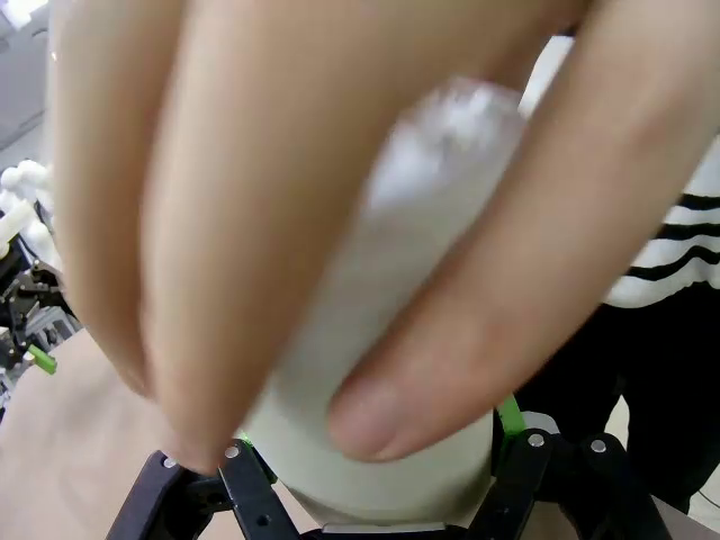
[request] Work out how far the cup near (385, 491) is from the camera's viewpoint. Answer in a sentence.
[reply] I'd say 8.8 cm.
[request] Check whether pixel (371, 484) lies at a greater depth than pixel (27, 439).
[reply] No.
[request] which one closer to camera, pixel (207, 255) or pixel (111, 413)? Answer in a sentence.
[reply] It's pixel (207, 255).
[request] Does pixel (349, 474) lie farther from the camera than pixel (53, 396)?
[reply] No.
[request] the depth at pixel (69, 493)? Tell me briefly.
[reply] Somewhere near 30.4 cm.
